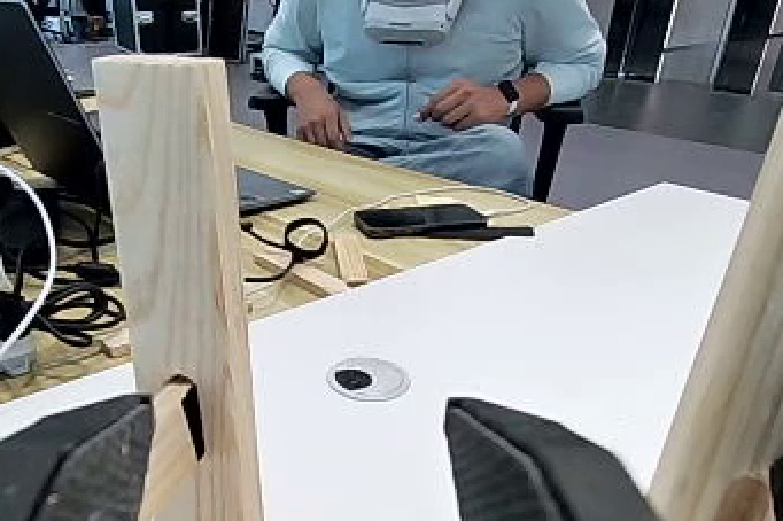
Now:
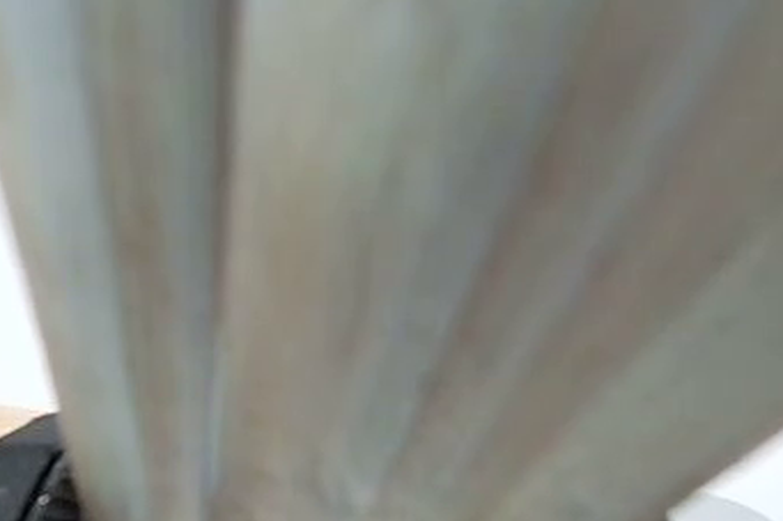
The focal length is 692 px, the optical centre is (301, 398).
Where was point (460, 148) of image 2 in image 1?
out of view
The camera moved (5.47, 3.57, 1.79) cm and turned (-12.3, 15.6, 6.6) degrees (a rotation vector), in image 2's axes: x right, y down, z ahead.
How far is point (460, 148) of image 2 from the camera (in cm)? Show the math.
Match in image 1: out of view, so can't triangulate
Depth ≈ 3.6 cm
